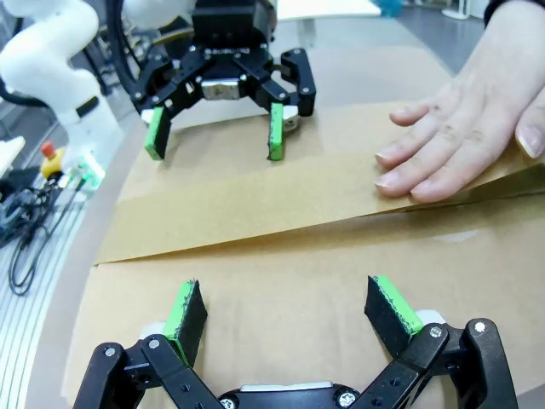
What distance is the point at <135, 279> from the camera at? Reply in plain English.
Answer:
The point at <135, 279> appears at a camera distance of 0.163 metres.
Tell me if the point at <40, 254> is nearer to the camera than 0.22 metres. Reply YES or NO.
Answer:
NO.
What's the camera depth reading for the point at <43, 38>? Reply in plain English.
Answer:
The camera depth at the point at <43, 38> is 0.365 metres.
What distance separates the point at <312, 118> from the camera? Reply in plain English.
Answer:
The camera depth at the point at <312, 118> is 0.247 metres.
